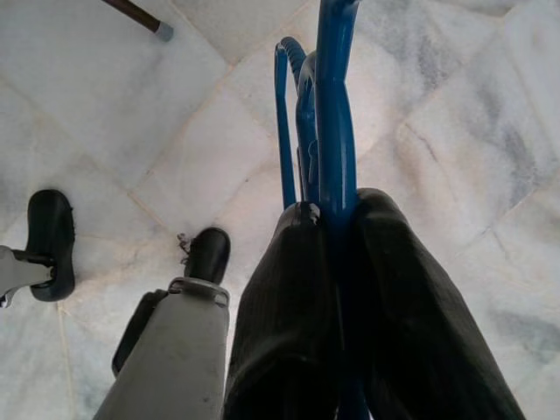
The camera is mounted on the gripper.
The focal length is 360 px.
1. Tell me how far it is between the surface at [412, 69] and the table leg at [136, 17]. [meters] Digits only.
0.49
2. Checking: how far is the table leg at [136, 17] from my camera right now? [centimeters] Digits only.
55
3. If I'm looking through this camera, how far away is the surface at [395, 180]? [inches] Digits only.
27
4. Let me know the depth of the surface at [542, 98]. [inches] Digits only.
27
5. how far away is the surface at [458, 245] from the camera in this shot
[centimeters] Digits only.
71
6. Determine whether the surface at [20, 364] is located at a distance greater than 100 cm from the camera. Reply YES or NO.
NO
